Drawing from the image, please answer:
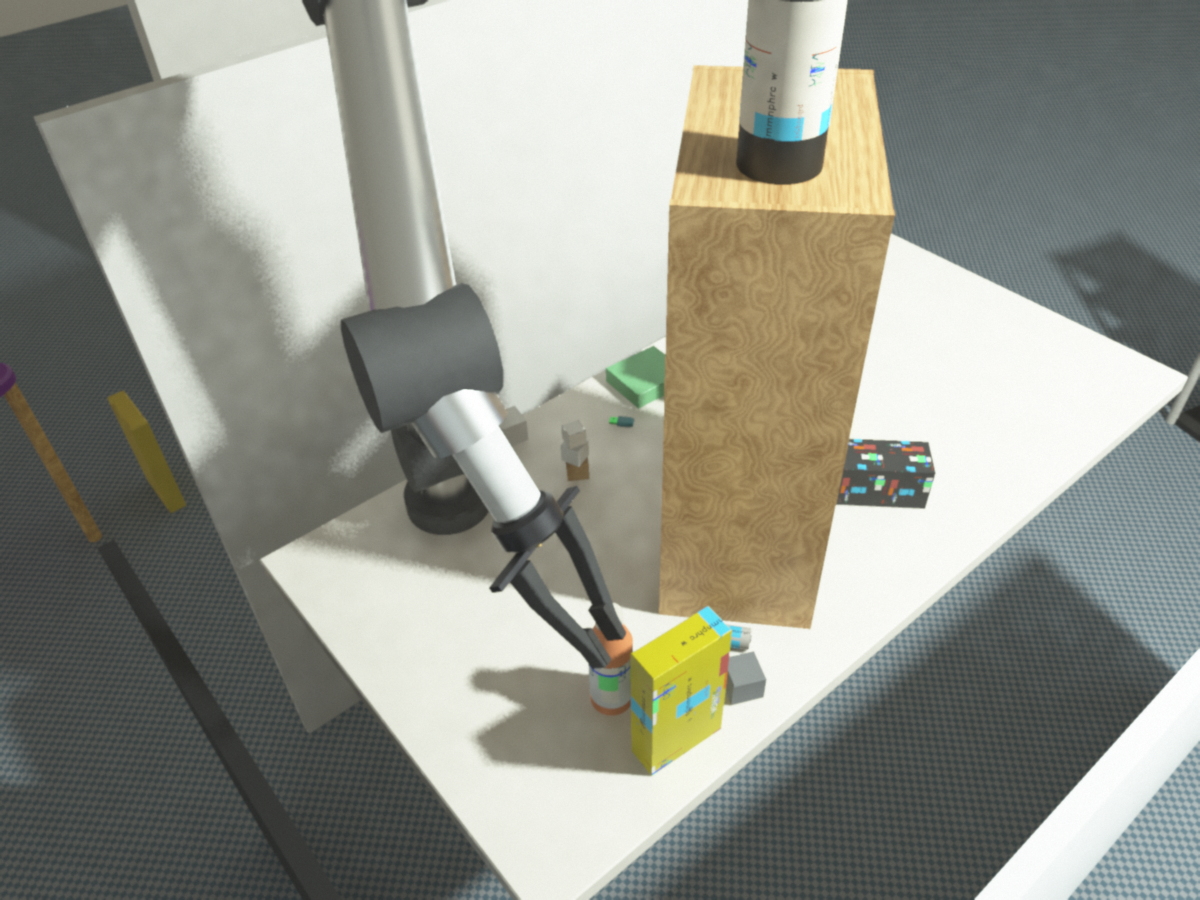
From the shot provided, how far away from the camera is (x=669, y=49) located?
4.824 feet

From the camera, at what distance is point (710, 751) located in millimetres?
1067

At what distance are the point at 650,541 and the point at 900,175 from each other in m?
2.35

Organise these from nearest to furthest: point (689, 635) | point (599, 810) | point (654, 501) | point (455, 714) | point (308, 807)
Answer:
point (689, 635), point (599, 810), point (455, 714), point (654, 501), point (308, 807)

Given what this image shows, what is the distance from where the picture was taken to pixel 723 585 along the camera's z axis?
114.6 centimetres

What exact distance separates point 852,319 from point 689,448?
0.22m

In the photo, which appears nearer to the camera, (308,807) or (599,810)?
(599,810)

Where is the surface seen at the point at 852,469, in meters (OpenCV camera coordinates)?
(0.329, 0.025, 1.278)

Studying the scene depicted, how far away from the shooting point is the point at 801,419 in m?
0.95

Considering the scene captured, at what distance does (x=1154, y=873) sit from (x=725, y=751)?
950 millimetres

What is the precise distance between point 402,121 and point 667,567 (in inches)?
23.30

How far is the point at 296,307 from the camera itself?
1.28 meters

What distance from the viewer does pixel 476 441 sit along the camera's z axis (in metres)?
0.74

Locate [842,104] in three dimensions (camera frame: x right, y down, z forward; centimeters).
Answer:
(23.4, -33.3, 94.5)

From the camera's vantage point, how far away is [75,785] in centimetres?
171.1

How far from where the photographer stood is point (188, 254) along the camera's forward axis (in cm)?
114.7

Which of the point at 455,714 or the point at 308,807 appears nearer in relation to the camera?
the point at 455,714

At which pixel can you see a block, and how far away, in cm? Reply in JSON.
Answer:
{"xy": [573, 434], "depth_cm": 131.9}
